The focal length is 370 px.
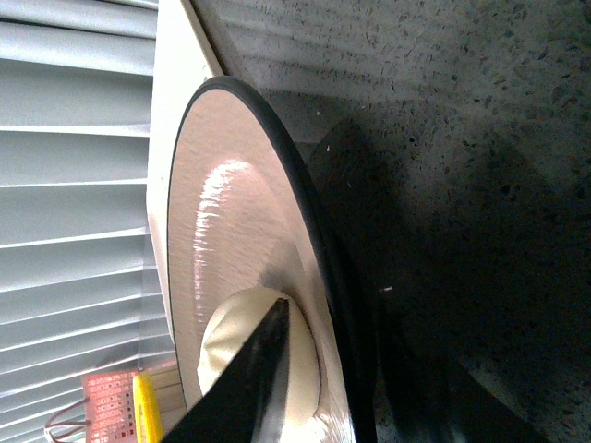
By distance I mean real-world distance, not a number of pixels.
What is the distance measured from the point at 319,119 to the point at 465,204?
80mm

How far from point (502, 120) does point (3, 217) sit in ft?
2.684

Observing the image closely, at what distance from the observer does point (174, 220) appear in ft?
0.774

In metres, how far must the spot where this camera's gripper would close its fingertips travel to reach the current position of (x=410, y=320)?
0.038

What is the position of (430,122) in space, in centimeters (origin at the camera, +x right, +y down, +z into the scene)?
(4.0, -3.0, 10.7)

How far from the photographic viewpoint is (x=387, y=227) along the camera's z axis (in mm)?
128

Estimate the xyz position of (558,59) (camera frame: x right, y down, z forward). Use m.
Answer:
(0.056, -0.035, 0.077)

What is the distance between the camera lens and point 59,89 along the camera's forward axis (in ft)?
1.722

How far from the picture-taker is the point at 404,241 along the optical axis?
0.121 m

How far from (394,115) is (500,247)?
5.4 centimetres

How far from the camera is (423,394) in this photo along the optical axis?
0.066 m

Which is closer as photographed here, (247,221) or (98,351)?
(247,221)

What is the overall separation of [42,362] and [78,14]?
103.7 centimetres

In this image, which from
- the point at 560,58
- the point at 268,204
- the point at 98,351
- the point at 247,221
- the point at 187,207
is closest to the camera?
the point at 560,58

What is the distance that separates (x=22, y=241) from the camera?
69.3cm

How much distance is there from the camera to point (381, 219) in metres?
0.130

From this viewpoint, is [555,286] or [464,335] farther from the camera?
[464,335]

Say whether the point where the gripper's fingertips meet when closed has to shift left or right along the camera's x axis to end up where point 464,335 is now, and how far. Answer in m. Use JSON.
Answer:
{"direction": "right", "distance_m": 0.040}

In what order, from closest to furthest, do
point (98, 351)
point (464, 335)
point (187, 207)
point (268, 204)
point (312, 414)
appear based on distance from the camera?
point (464, 335) < point (312, 414) < point (268, 204) < point (187, 207) < point (98, 351)

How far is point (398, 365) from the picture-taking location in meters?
0.078

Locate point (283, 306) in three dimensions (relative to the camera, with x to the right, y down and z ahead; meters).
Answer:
(-0.003, 0.020, 0.092)

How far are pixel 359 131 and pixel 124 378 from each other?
51.55 inches

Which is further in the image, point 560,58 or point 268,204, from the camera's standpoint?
point 268,204

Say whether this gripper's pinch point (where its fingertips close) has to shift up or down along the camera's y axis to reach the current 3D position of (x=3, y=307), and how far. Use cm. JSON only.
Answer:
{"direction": "down", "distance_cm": 16.3}

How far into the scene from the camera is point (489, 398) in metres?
0.063

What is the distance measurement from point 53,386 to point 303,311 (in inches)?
56.86

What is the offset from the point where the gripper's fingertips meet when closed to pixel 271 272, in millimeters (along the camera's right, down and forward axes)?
(-19, -1, 66)
